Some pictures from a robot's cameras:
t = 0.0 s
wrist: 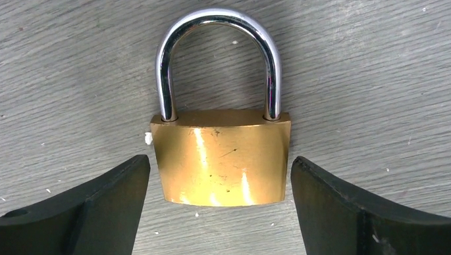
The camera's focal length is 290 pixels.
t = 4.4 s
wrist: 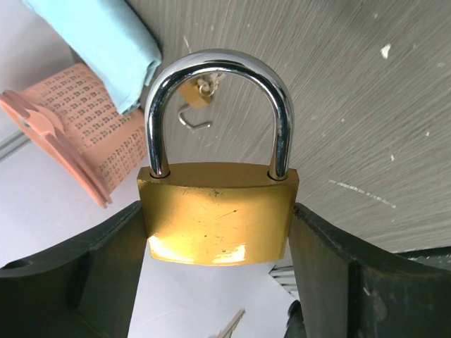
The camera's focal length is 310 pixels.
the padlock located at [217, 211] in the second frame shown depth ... 0.128 m
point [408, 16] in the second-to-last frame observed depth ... 0.118 m
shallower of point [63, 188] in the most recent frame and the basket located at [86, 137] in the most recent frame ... the basket located at [86, 137] in the most recent frame
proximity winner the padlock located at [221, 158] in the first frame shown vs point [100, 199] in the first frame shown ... point [100, 199] in the first frame shown
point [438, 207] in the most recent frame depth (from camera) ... 0.293 m
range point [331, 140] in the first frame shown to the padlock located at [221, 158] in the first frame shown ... 0.061 m
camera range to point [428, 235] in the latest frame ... 0.328 m
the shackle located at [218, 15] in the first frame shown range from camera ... 0.113 m
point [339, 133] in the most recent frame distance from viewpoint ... 0.315 m
